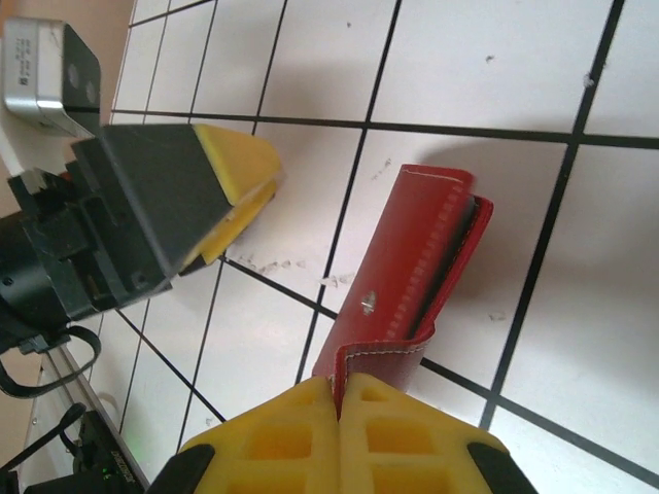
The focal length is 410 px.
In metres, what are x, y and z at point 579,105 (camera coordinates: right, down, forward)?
(0.090, -0.053, 0.145)

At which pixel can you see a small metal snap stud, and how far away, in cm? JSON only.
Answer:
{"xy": [368, 302], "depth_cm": 15.2}

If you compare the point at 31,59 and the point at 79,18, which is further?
the point at 79,18

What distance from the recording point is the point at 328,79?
235 mm

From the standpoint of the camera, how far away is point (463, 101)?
0.176 meters

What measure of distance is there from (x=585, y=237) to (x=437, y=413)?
103mm

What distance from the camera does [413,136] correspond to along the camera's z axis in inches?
7.55

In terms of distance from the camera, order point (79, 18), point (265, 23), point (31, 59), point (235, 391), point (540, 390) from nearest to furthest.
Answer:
point (540, 390)
point (31, 59)
point (235, 391)
point (265, 23)
point (79, 18)

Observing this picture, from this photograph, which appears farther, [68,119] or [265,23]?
[265,23]

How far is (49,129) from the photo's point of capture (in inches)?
7.37

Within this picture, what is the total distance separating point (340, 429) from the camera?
67mm

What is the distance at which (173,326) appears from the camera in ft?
1.081

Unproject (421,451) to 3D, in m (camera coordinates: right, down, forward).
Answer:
(0.016, 0.035, 0.070)

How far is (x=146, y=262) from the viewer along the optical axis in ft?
0.519

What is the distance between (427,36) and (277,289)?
0.158 meters

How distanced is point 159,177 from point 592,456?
180 mm

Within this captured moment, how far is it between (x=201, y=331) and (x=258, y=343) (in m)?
0.069

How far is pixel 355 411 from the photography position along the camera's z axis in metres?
0.073
